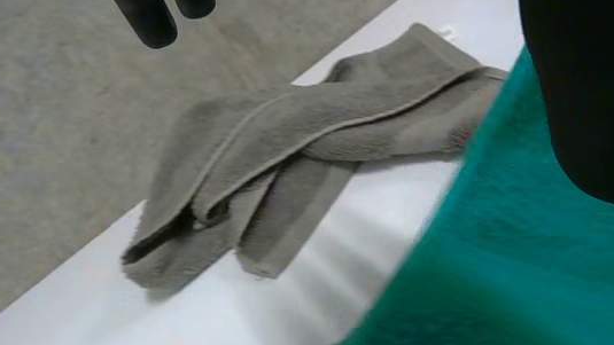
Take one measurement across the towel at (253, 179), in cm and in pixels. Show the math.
Real span ≈ 35.4 cm
Edges: (123, 268), (451, 44)
Apparent span = √((451 − 123)² + (268 − 44)²) = 397 px
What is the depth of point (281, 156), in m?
0.358
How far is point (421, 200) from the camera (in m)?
0.299
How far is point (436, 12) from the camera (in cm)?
56.5
